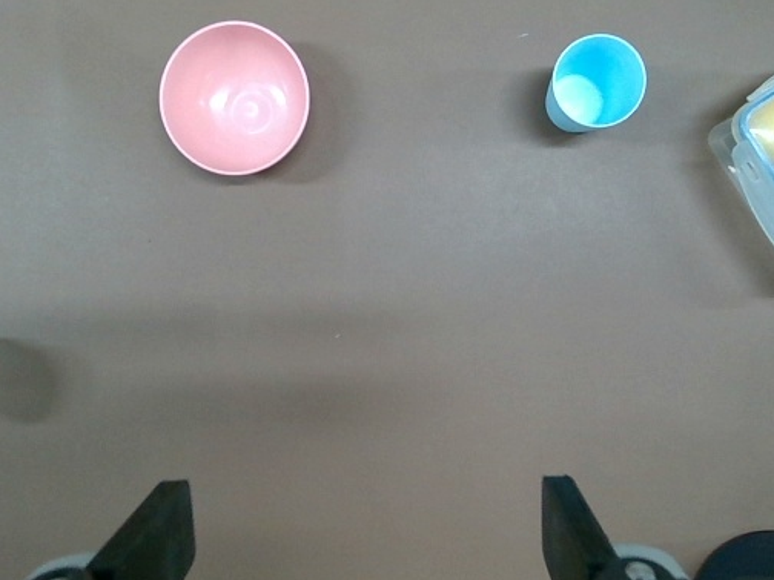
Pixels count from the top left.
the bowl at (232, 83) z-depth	0.56 metres
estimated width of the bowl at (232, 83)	0.13 metres
